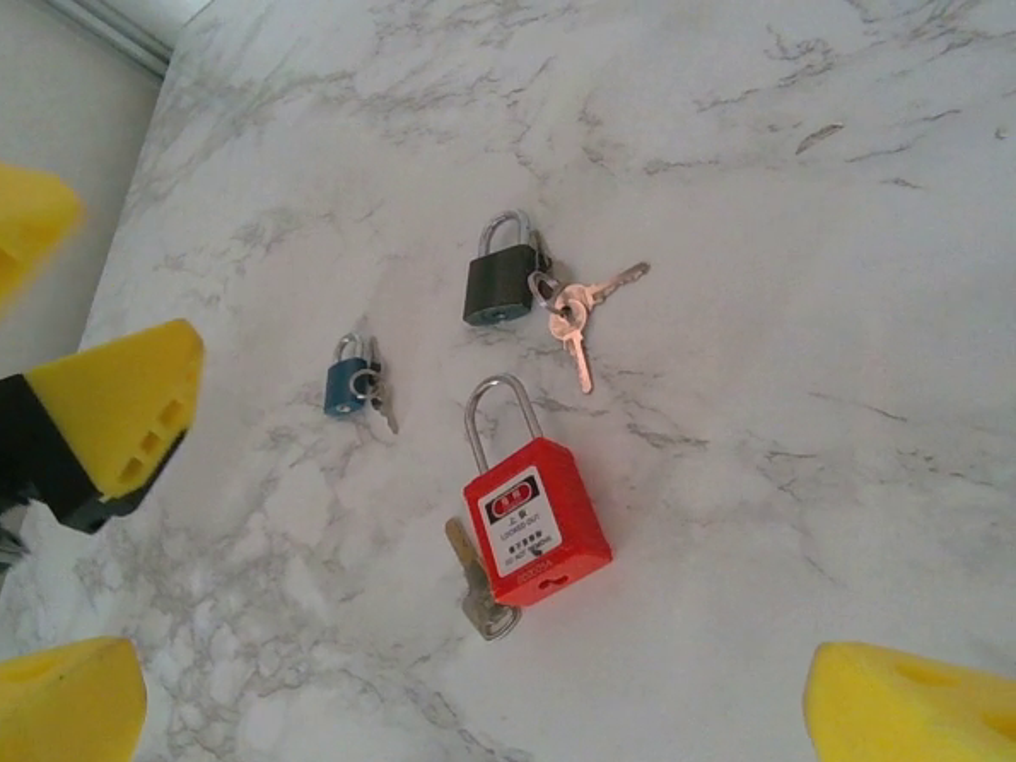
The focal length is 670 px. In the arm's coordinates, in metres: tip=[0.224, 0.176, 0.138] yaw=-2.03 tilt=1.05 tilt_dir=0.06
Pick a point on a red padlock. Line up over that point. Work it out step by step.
Red padlock: pixel (535, 518)
Spot straight below the gripper: (776, 697)
Gap right in the picture ≈ -0.061 m
Gap up in the picture ≈ 0.056 m
Picture right, in the arm's axes = (cos(yaw), sin(yaw)) = (cos(-2.03), sin(-2.03)) = (-0.443, -0.896)
Picture up, in the arm's axes = (-sin(yaw), cos(yaw)) = (0.896, -0.443)
Move = gap right × picture right + gap up × picture up = -0.061 × (-0.443, -0.896) + 0.056 × (0.896, -0.443) = (0.077, 0.030) m
New position = tip + move = (0.224, 0.176) + (0.077, 0.030) = (0.301, 0.206) m
Distance to move = √(0.077² + 0.030²) = 0.083 m
Lined up to begin with (within 0.02 m)? 0.083 ≥ 0.02, so no
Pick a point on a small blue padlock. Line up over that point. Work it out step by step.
Small blue padlock: pixel (345, 380)
Spot straight below the gripper: (776, 697)
Gap right in the picture ≈ -0.176 m
Gap up in the picture ≈ 0.146 m
Picture right, in the arm's axes = (cos(yaw), sin(yaw)) = (cos(-2.03), sin(-2.03)) = (-0.443, -0.896)
Picture up, in the arm's axes = (-sin(yaw), cos(yaw)) = (0.896, -0.443)
Move = gap right × picture right + gap up × picture up = -0.176 × (-0.443, -0.896) + 0.146 × (0.896, -0.443) = (0.209, 0.093) m
New position = tip + move = (0.224, 0.176) + (0.209, 0.093) = (0.433, 0.269) m
Distance to move = √(0.209² + 0.093²) = 0.229 m
Lined up to begin with (within 0.02 m)? 0.229 ≥ 0.02, so no
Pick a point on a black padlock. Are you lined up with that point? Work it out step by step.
Black padlock: pixel (499, 282)
Spot straight below the gripper: (776, 697)
Gap right in the picture ≈ -0.077 m
Gap up in the picture ≈ 0.158 m
Picture right, in the arm's axes = (cos(yaw), sin(yaw)) = (cos(-2.03), sin(-2.03)) = (-0.443, -0.896)
Picture up, in the arm's axes = (-sin(yaw), cos(yaw)) = (0.896, -0.443)
Move = gap right × picture right + gap up × picture up = -0.077 × (-0.443, -0.896) + 0.158 × (0.896, -0.443) = (0.176, -0.001) m
New position = tip + move = (0.224, 0.176) + (0.176, -0.001) = (0.400, 0.175) m
Distance to move = √(0.176² + (-0.001)²) = 0.176 m
Lined up (within 0.02 m)? 0.176 ≥ 0.02, so no
